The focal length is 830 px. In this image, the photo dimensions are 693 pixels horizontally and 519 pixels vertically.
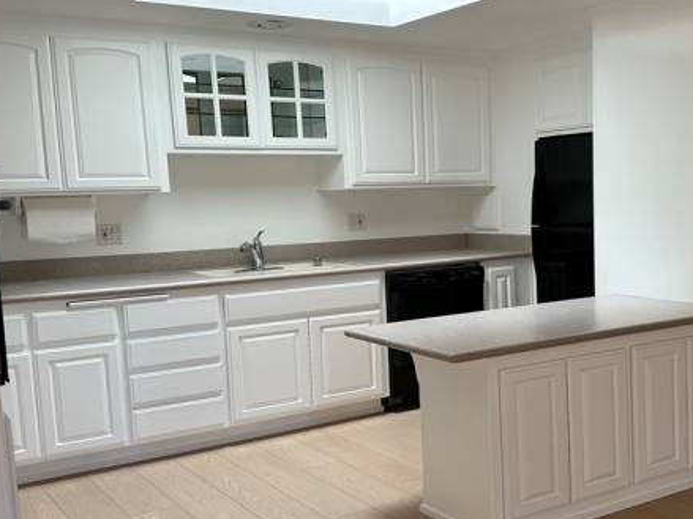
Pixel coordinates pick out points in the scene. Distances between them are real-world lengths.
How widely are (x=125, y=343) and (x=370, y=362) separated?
4.49 ft

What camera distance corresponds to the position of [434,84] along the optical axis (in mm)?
5252

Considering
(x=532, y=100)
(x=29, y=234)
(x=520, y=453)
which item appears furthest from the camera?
(x=532, y=100)

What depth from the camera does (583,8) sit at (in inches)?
157

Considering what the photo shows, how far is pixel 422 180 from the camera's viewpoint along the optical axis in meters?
5.27

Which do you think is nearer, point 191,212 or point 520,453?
point 520,453

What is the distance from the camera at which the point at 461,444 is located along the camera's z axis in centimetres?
304

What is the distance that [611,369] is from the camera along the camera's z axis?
10.2 ft

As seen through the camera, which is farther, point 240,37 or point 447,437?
point 240,37

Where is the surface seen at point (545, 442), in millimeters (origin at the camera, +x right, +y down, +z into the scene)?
(735, 678, 2995)

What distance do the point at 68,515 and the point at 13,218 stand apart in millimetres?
1650

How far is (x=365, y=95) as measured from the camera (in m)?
5.02

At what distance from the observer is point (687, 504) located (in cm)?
322

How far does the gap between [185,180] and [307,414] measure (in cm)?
152

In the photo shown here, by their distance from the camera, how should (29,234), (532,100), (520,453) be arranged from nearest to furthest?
(520,453), (29,234), (532,100)

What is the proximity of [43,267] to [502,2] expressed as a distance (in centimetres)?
272

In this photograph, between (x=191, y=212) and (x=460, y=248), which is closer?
(x=191, y=212)

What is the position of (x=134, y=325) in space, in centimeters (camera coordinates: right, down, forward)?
(-102, 32, 414)

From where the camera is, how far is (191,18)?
421 cm

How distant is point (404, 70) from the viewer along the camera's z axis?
16.9 feet

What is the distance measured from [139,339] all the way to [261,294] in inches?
25.8

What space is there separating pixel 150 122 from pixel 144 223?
65 centimetres

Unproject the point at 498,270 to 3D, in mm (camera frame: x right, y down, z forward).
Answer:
(961, 70, 5166)
